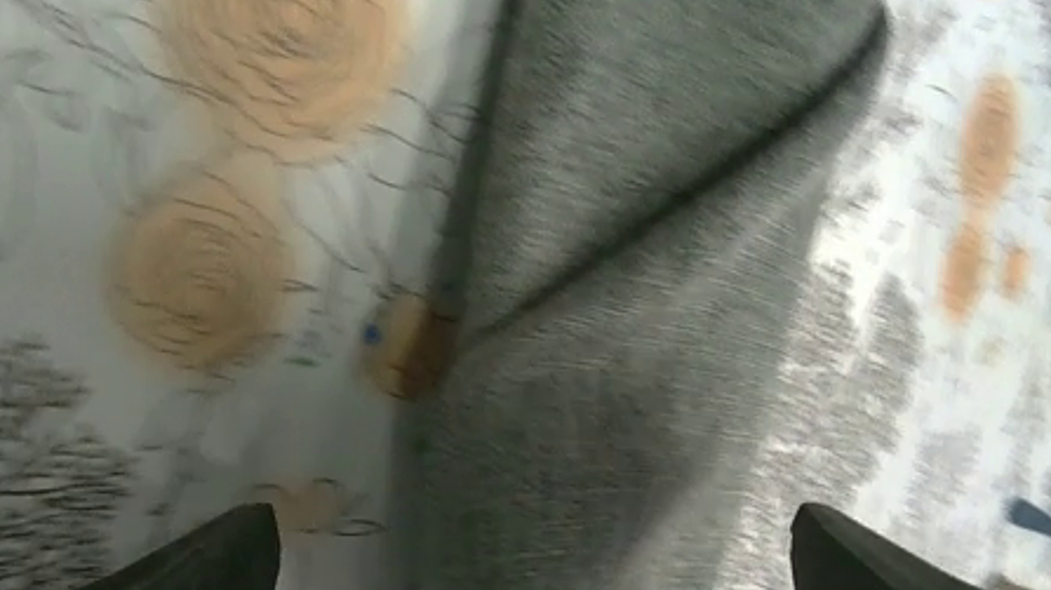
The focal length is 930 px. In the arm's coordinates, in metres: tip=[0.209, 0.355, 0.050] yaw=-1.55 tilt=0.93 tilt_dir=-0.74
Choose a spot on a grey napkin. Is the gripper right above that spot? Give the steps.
Grey napkin: pixel (692, 55)
Where the gripper would land: (530, 526)
Offset right in the picture: about 0.042 m
Offset up in the picture: about 0.075 m
Picture right, in the arm's axes = (cos(yaw), sin(yaw)) = (cos(-1.55), sin(-1.55)) = (0.021, -1.000)
Picture up, in the arm's axes = (-sin(yaw), cos(yaw)) = (1.000, 0.021)
Move = offset right * picture right + offset up * picture up = 0.042 * (0.021, -1.000) + 0.075 * (1.000, 0.021) = (0.076, -0.040) m
Target = tip + move = (0.209, 0.355) + (0.076, -0.040) = (0.285, 0.315) m
Distance to move = sqrt(0.076^2 + (-0.040)^2) = 0.086 m
Lined up (within 0.02 m)? 0.086 >= 0.02, so no
